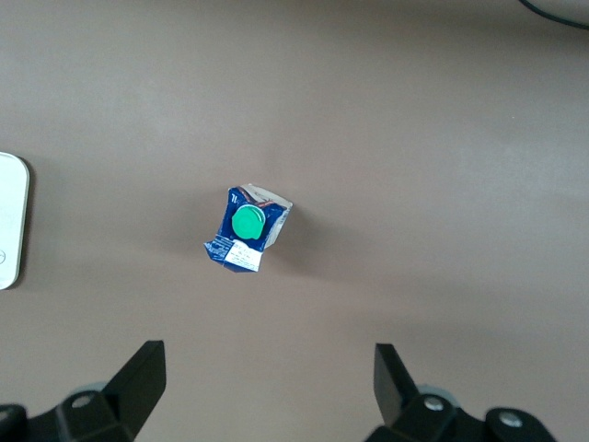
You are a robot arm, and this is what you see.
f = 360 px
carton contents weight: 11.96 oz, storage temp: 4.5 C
<question>Not the pixel distance, the real one: how far is the spot at 510,315 from the milk at 247,231? (Unit: cm) No need to be exact.</question>
<answer>46 cm</answer>
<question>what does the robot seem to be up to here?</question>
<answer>It looks like the open gripper is lining up to pick up the item in front of it.</answer>
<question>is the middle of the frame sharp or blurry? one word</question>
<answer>Sharp</answer>
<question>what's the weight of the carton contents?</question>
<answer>The carton contents weigh 11.96 oz.</answer>
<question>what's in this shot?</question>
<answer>A small blue and white carton with a green cap sits on a plain greyish surface, with black gripper fingers at the bottom, part of a white object at the left edge and a bit of dark cable at the top right.</answer>
